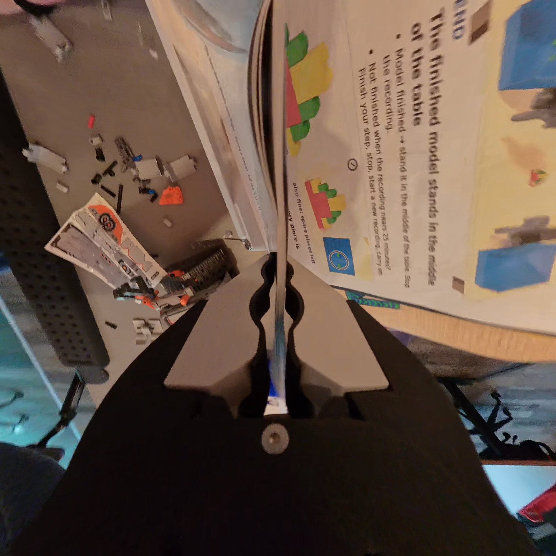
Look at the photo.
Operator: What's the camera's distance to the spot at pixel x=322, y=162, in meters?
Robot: Its depth is about 0.142 m.
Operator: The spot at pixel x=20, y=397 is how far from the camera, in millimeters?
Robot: Roughly 2154 mm from the viewpoint.
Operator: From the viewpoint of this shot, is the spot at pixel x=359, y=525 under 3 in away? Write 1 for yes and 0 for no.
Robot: 1
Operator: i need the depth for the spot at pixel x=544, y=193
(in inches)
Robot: Somewhere near 3.5 in.
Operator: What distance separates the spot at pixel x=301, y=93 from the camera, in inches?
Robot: 5.1 in.
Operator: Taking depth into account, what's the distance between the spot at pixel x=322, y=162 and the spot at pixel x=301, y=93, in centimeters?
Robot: I'd say 3.7 cm.
